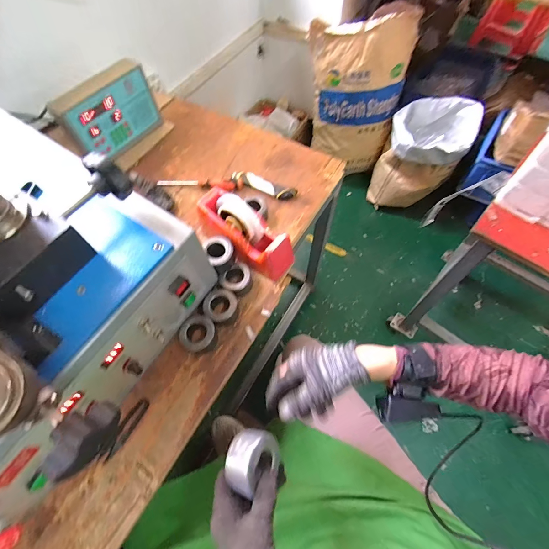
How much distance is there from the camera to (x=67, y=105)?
24.15 inches

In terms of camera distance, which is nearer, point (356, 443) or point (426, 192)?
point (356, 443)

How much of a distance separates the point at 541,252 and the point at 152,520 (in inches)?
33.68

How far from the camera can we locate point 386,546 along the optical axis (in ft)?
1.293

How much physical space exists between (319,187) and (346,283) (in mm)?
685

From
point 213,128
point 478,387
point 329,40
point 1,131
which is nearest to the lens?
point 478,387

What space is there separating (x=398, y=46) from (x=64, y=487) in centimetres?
153.6

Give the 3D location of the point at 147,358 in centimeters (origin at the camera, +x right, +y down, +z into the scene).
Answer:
(-19.4, 12.9, 44.5)

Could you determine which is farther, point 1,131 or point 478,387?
point 1,131

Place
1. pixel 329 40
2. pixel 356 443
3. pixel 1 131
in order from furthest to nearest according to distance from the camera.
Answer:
pixel 329 40, pixel 356 443, pixel 1 131

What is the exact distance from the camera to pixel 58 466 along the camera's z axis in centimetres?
23.2

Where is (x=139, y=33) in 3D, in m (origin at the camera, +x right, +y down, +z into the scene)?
(-0.418, -0.748, 0.903)

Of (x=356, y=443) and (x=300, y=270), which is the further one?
(x=300, y=270)

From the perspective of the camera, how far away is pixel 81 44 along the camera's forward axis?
0.788 m

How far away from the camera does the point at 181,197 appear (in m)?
0.692

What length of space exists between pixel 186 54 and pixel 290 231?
0.895 meters

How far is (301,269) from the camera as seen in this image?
123.8 centimetres

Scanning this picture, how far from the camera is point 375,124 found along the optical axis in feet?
4.172

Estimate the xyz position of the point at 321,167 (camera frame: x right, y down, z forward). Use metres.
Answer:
(0.118, -0.269, 0.733)

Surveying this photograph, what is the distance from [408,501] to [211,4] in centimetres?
149.4

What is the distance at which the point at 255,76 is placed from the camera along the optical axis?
1.518 m

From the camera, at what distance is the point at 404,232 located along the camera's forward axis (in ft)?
4.395

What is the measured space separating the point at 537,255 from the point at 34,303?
31.99 inches
